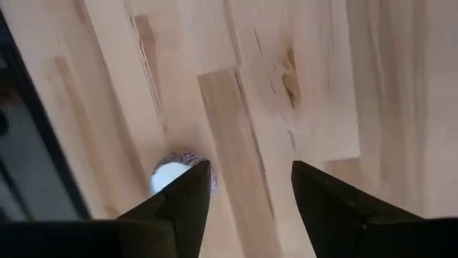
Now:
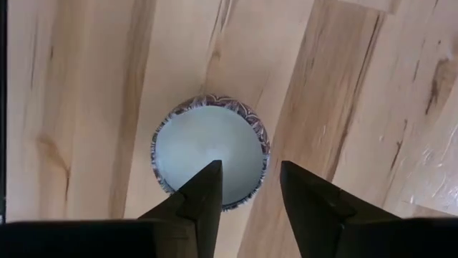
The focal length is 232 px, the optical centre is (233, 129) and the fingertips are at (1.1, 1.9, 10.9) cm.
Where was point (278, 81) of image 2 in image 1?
[203, 128]
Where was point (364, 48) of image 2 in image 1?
[237, 90]
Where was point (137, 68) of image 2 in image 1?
[130, 145]
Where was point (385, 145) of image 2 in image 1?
[282, 136]
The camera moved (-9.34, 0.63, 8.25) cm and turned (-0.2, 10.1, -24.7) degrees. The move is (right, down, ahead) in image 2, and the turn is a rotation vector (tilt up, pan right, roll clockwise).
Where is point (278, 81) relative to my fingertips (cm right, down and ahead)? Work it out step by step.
In image 1: (203, 128)
Lens distortion: small
Corrected for the turn = (203, 128) rotated by (0.2, -10.1, 24.7) degrees = (165, 105)
Disparity in x = 165 - 278 = -113 px
Pixels from centre = 165 - 233 = -68 px
Depth = (focal length * move right - pixels from centre * move ahead) / disparity = (232 * (-9.34) - (-68) * 8.25) / (-113) = (-2166.88 - (-561)) / (-113) = -1605.88 / (-113) = 14.2 cm
Right of the camera = (x - centre x) * depth / focal length = (278 - 233) * 14.2 / 232 = 2.8 cm
Down from the camera = (y - centre y) * depth / focal length = (81 - 129) * 14.2 / 232 = -2.9 cm
Offset = (right, down, depth) - fingertips = (2.8, -2.9, 14.2) - (1.1, 1.9, 10.9) = (1.7, -4.8, 3.3) cm
Between the fingers? no
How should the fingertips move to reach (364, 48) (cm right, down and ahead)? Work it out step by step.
In image 1: (237, 90)
Lens distortion: small
Corrected for the turn = (237, 90) rotated by (0.2, -10.1, 24.7) degrees = (213, 85)
Disparity in x = 213 - 364 = -151 px
Pixels from centre = 213 - 233 = -20 px
Depth = (focal length * move right - pixels from centre * move ahead) / disparity = (232 * (-9.34) - (-20) * 8.25) / (-151) = (-2166.88 - (-165)) / (-151) = -2001.88 / (-151) = 13.3 cm
Right of the camera ~ 7.7 cm
Down from the camera ~ -4.7 cm
Offset = (right, down, depth) - fingertips = (7.7, -4.7, 13.3) - (1.1, 1.9, 10.9) = (6.6, -6.6, 2.4) cm
Between the fingers? no
